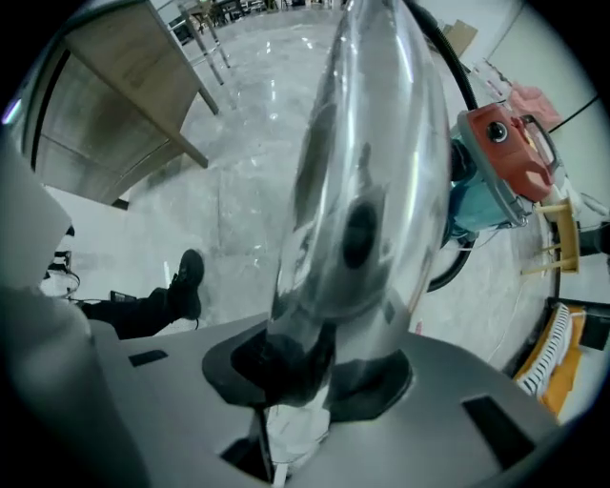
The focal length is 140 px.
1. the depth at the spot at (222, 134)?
Approximately 565 mm.
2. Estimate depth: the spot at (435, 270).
Approximately 448 mm.
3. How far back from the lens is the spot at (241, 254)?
Approximately 504 mm.
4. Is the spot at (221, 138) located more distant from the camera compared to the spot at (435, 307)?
Yes.
